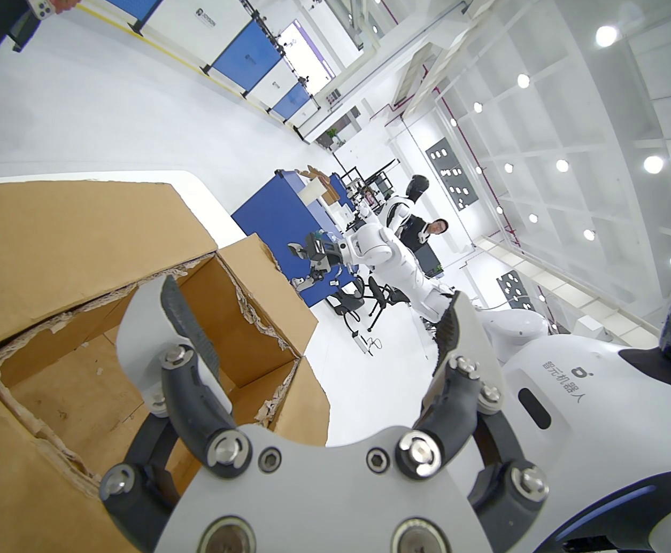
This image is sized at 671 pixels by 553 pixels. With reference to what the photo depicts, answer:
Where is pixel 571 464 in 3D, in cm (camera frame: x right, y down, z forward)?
(28.4, 22.4, 28.4)

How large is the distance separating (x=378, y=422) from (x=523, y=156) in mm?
5387

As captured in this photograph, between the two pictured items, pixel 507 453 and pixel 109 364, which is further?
pixel 109 364

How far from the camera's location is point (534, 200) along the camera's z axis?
5.274 m

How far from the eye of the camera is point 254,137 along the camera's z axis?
13.605 feet

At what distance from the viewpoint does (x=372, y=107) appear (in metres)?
6.353

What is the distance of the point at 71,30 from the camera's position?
1.633 metres

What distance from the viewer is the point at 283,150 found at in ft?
15.507

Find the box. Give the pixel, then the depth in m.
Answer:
[99,235], 0.234 m

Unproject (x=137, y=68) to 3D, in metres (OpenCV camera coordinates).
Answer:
(-1.910, -2.026, 2.231)

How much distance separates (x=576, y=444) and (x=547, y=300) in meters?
7.179

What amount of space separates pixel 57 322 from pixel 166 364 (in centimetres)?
20.6

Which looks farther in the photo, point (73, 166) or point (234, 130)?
point (234, 130)

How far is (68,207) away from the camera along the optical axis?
0.713 ft

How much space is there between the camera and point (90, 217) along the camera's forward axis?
234 millimetres

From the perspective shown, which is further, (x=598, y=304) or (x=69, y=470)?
(x=598, y=304)

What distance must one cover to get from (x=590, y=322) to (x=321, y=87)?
7139 millimetres

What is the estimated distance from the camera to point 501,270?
627.4cm
